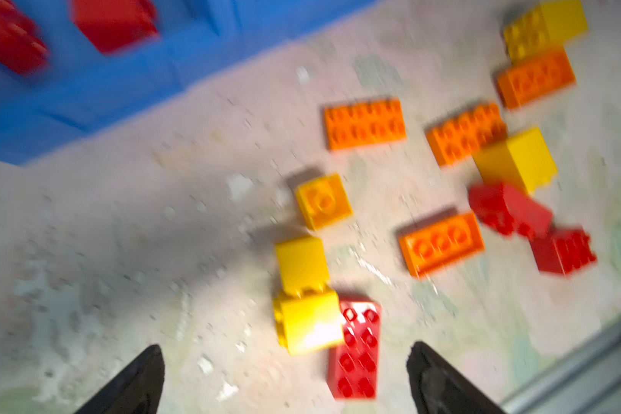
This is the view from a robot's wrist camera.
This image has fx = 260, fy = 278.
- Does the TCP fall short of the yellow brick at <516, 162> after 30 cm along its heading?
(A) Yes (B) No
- (B) No
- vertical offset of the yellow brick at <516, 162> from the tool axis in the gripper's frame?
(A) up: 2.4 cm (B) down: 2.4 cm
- (A) up: 2.4 cm
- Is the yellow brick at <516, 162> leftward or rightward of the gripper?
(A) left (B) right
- (B) right
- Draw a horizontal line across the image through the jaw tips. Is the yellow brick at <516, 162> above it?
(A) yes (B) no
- (A) yes
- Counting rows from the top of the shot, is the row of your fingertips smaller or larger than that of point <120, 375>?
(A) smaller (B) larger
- (A) smaller
